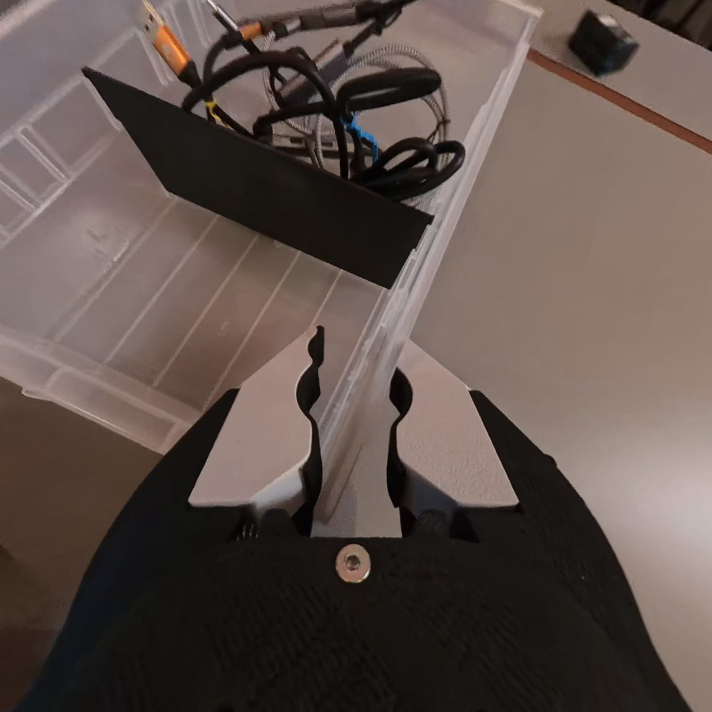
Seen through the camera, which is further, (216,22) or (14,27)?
(216,22)

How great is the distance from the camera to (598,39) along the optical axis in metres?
0.310

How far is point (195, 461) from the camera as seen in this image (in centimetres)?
7.2

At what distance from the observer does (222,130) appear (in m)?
0.143

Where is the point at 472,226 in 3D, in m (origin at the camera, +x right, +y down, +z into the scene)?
(0.097, -0.108, 0.247)

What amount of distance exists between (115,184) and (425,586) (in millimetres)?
315

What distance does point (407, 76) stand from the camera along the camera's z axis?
0.424 ft

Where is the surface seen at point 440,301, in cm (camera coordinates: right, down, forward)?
(6.3, -4.1, 22.3)

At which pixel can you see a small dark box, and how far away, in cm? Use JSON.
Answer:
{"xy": [601, 42], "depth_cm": 30.9}

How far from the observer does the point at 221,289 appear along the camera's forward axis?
21.1 centimetres

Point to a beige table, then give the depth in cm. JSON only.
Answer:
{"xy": [577, 269], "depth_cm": 24.3}

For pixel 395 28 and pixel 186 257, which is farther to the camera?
pixel 395 28

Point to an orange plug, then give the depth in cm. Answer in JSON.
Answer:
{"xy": [165, 46], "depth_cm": 16.5}

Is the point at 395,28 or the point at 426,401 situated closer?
the point at 426,401

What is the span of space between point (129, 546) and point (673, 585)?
27.8cm

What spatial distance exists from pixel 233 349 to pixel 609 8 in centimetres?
59.7

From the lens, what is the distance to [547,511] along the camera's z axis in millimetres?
61

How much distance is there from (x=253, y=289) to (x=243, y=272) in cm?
1.6

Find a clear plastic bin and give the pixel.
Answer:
(443, 231)

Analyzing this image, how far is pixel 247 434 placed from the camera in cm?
7.9

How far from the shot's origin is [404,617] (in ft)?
0.145
